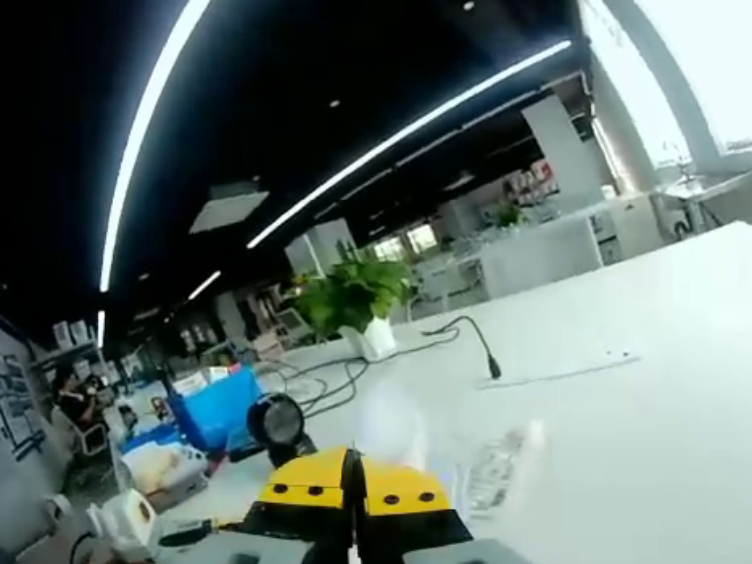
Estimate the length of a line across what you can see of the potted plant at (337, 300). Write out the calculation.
Actual span ~ 27.4 cm
Endpoints: (302, 291), (388, 313)
Span in pixels = sqrt((388 - 302)**2 + (313 - 291)**2) = 89 px
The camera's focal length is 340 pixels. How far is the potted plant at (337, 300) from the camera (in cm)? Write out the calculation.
Distance from the camera = focal length * actual span / span in pixels = 340 * 27.4 / 89 = 104.7 cm
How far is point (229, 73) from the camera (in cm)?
207.5
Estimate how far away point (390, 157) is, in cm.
465.8
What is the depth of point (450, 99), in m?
3.495
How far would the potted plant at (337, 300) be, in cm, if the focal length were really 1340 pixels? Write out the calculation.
Distance from the camera = focal length * actual span / span in pixels = 1340 * 27.4 / 89 = 412.5 cm
